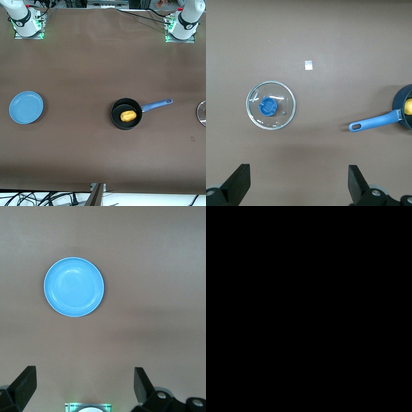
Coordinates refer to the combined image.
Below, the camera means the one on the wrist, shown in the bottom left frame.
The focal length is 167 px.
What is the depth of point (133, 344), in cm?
63.6
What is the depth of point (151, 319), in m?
0.614
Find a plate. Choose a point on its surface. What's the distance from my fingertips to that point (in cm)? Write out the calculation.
Where the fingertips would meet: pixel (86, 370), depth ~ 16.4 cm
Plate: pixel (74, 287), depth ~ 56.9 cm
Forward = object depth - fingertip depth = 56.9 - 16.4 = 40.5 cm
Right of the fingertips ~ -6.8 cm
Down from the fingertips ~ -13.6 cm
Total distance = sqrt(forward**2 + right**2 + down**2) = sqrt(40.5**2 + (-6.8)**2 + (-13.6)**2) = 43.3 cm
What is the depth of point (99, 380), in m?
0.668
